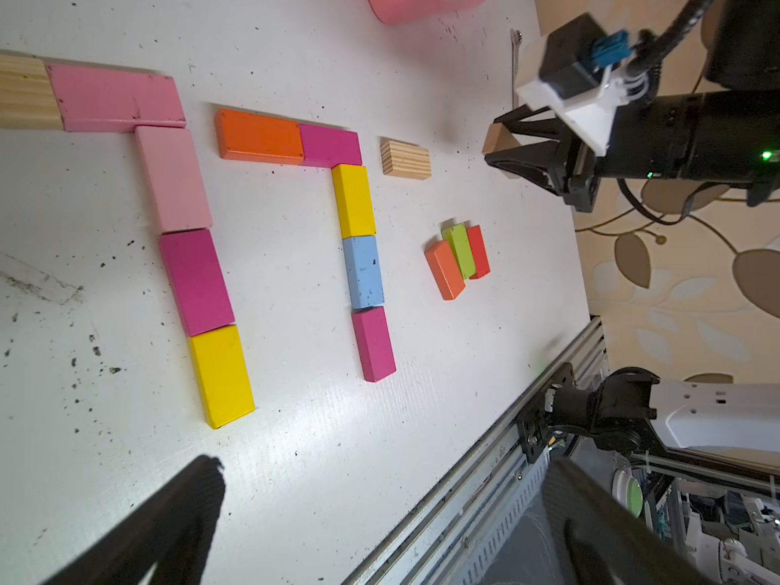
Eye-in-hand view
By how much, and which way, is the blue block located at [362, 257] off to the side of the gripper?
Left by 20 mm.
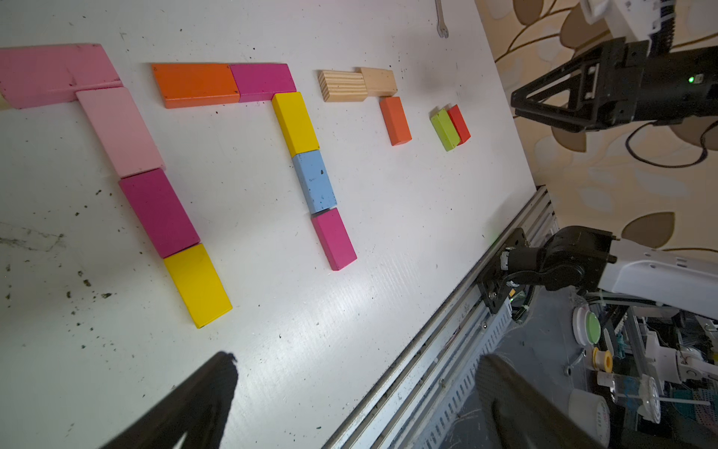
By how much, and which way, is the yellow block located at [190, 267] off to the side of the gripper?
Left by 132 mm.
